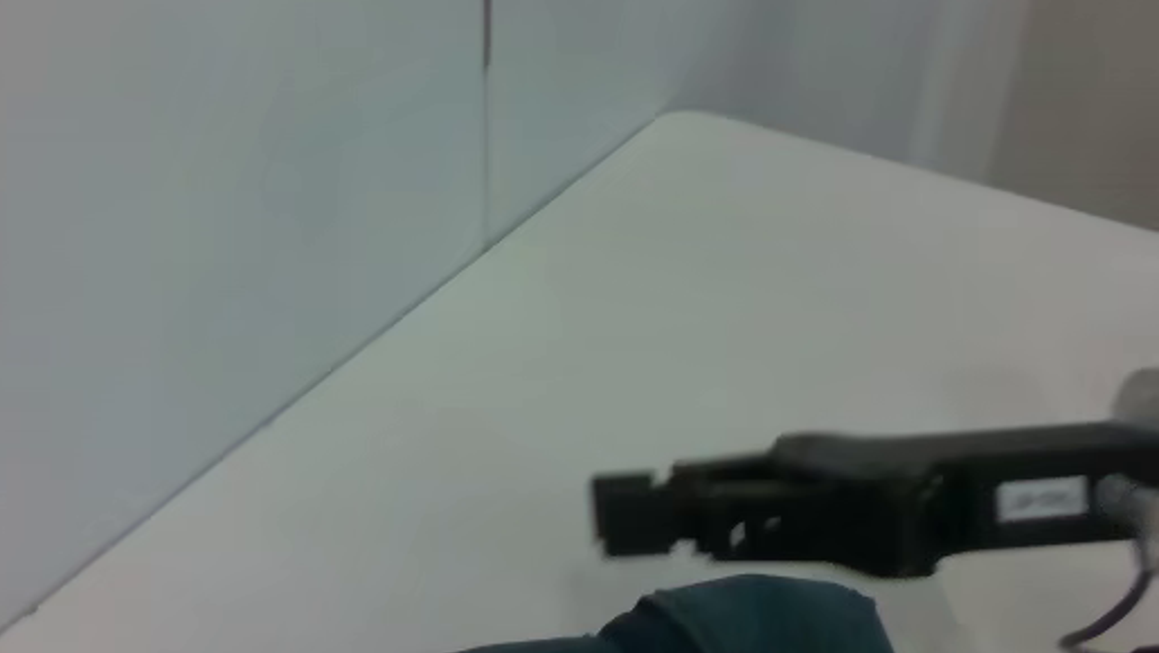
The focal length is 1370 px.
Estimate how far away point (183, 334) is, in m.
0.527
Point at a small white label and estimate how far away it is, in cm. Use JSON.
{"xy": [1043, 498], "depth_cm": 38.9}
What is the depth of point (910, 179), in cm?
76.1
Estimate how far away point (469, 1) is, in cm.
60.6
